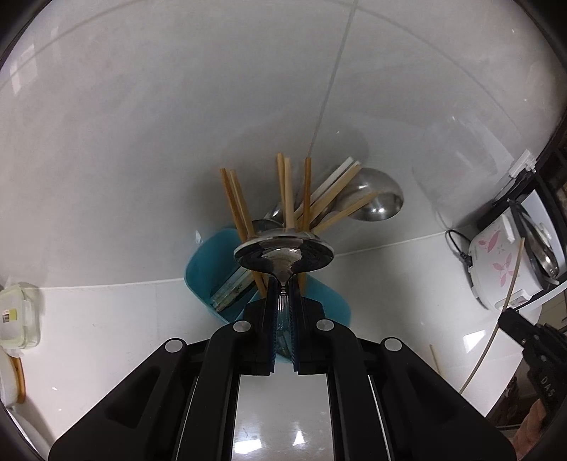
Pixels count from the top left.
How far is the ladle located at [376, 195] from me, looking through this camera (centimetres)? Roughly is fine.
approximately 15 cm
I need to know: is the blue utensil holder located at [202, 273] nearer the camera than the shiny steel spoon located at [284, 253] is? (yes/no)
no
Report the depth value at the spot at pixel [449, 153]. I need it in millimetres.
approximately 188 mm
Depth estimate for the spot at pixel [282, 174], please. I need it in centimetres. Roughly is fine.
approximately 16 cm
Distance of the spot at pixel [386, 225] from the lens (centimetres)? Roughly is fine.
approximately 32 cm
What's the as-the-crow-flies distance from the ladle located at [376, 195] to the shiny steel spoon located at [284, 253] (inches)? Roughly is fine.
approximately 4 in
